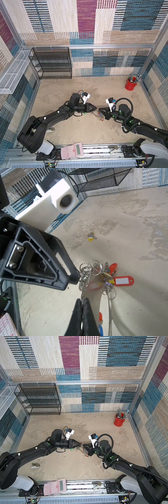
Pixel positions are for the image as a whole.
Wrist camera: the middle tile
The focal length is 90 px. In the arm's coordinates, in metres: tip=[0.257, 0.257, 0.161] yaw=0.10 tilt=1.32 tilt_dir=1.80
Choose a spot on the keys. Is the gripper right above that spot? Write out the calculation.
Keys: pixel (90, 237)
Spot straight below the gripper: (115, 330)
Gap right in the image: about -0.021 m
Gap up in the image: about 0.295 m
Image right, in the arm's axes = (cos(yaw), sin(yaw)) = (cos(0.10), sin(0.10)) = (0.995, 0.100)
Image up, in the arm's axes = (-sin(yaw), cos(yaw)) = (-0.100, 0.995)
Move = gap right * image right + gap up * image up = -0.021 * (0.995, 0.100) + 0.295 * (-0.100, 0.995) = (-0.050, 0.291) m
Goal = tip + move = (0.257, 0.257) + (-0.050, 0.291) = (0.207, 0.548) m
Length of the move = sqrt((-0.050)^2 + 0.291^2) = 0.295 m
Lined up (within 0.02 m)? 0.295 >= 0.02, so no
